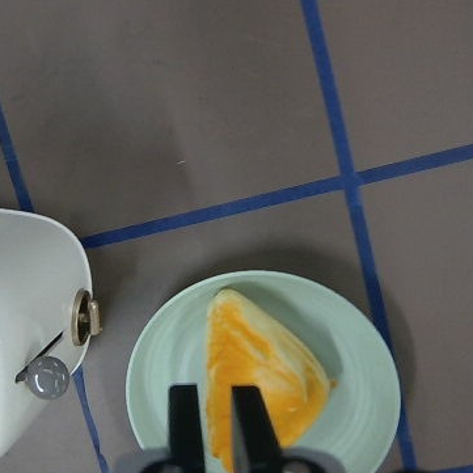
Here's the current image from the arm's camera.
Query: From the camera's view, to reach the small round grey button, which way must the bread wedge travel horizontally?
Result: left
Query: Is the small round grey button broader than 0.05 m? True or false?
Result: false
